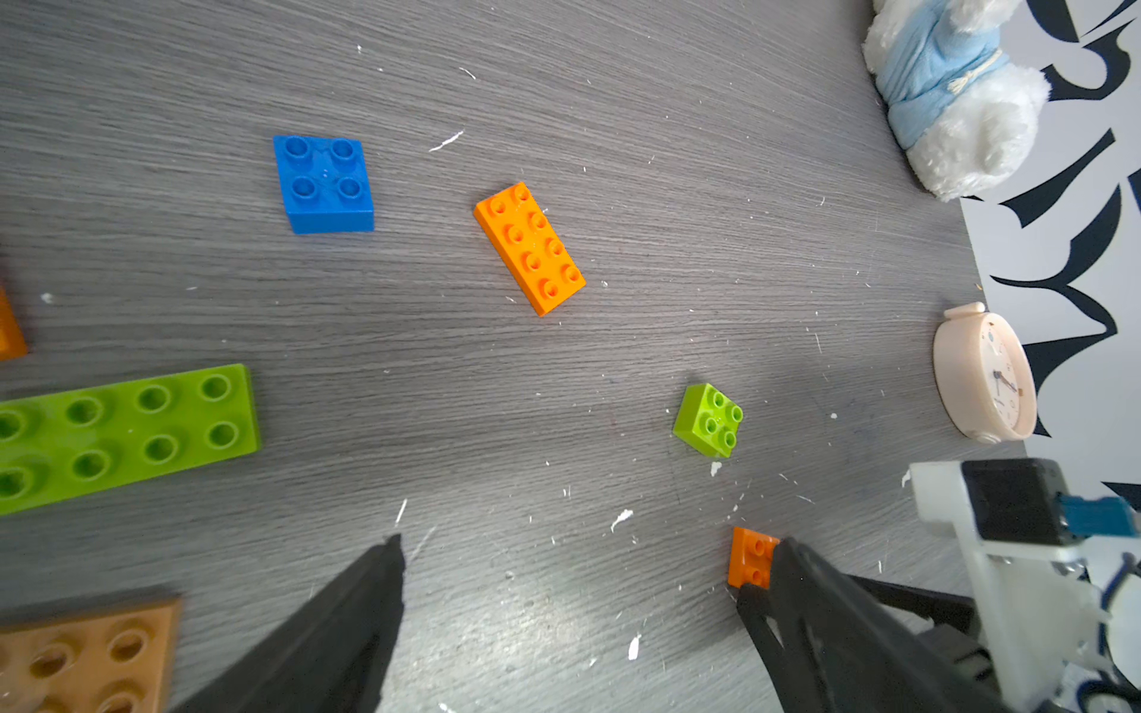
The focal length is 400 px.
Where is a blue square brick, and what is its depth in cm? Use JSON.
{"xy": [322, 174], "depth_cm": 16.5}
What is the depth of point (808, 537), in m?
0.28
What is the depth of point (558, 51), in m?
0.27
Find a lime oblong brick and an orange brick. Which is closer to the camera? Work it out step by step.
Lime oblong brick: pixel (113, 422), depth ≈ 13.0 cm
Orange brick: pixel (513, 221), depth ≈ 21.3 cm
Compare the depths: 13.0 < 21.3
Closer to the camera: lime oblong brick
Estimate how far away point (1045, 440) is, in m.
0.52
